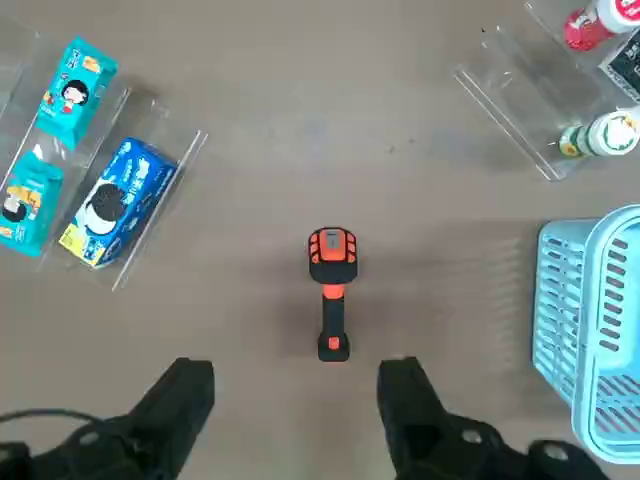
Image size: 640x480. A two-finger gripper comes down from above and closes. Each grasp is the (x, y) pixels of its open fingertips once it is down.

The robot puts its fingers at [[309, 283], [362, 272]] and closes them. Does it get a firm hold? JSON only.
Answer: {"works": true}

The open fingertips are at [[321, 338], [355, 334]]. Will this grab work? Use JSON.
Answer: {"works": false, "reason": "finger_hits_object"}

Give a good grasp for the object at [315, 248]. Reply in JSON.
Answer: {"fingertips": [[315, 298], [349, 295]]}

